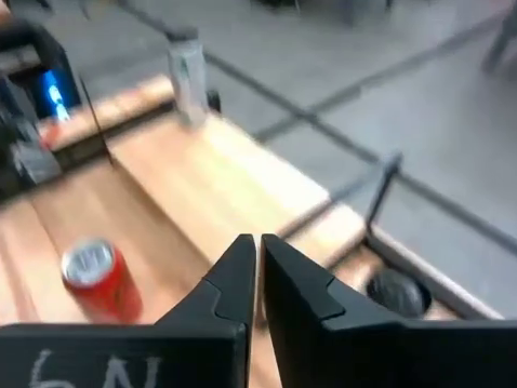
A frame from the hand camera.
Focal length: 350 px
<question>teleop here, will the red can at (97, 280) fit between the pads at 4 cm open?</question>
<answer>Nope.</answer>
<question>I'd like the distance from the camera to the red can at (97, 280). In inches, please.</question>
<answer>13.7 in.</answer>
